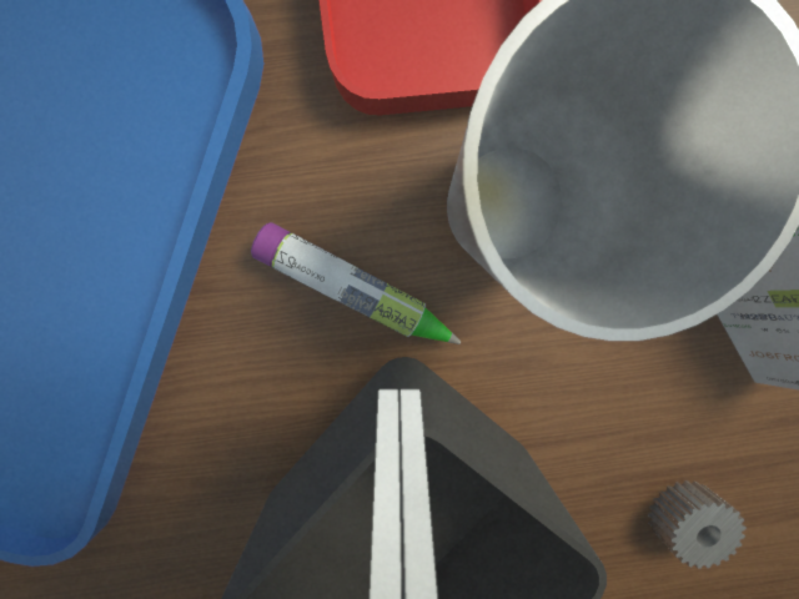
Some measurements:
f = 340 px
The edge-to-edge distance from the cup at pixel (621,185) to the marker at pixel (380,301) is 0.03 m.
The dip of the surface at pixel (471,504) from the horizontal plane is 0°.
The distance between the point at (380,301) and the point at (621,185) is 0.10 m.
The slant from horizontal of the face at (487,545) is 90°.
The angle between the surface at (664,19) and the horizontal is 82°.
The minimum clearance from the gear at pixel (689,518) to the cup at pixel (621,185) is 0.15 m.
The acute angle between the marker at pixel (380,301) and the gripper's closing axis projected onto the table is 28°.
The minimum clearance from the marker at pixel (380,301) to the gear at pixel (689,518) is 0.15 m.
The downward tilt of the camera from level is 80°.
